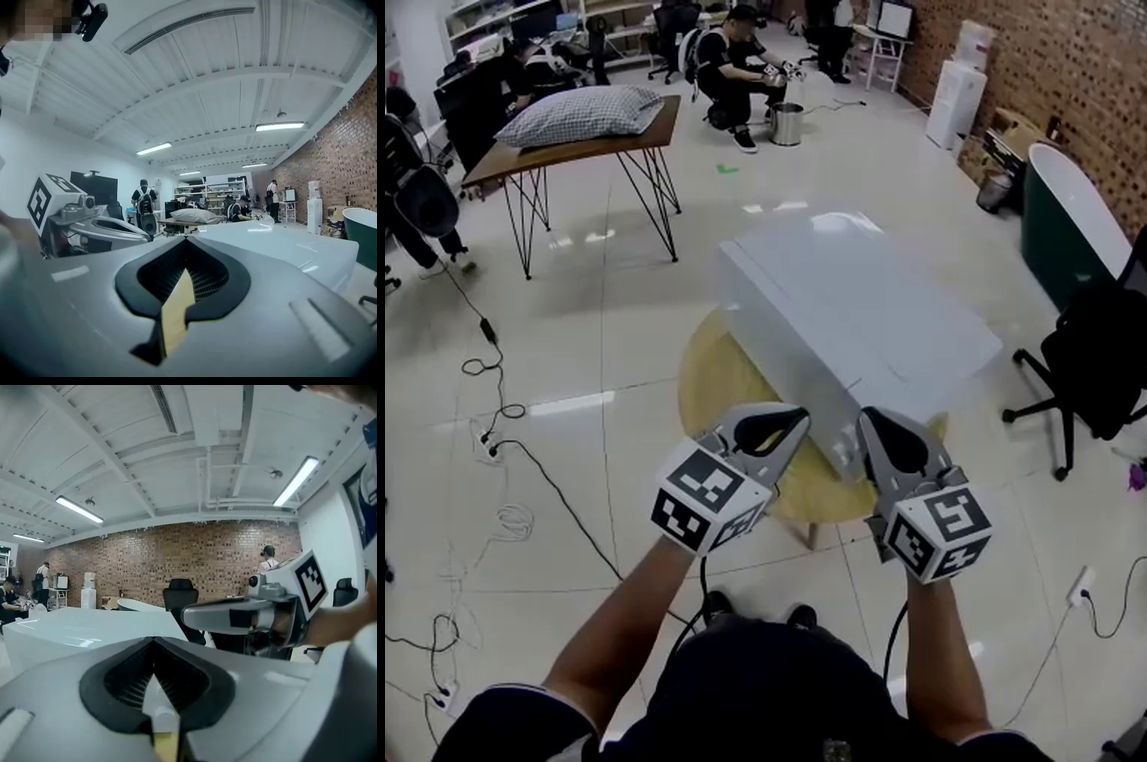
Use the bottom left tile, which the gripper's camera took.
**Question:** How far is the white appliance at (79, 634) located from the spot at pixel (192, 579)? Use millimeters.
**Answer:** Somewhere around 2601mm.

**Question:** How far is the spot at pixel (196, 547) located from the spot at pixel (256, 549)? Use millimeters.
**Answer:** Somewhere around 1331mm.

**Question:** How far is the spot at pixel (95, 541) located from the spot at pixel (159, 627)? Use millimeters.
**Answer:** Somewhere around 3945mm.

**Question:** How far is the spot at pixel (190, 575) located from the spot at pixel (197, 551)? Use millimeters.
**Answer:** Somewhere around 558mm.

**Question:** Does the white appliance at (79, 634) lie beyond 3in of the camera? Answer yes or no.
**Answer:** Yes.

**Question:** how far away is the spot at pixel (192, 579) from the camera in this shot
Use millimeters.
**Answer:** The spot at pixel (192, 579) sits about 2776mm away.

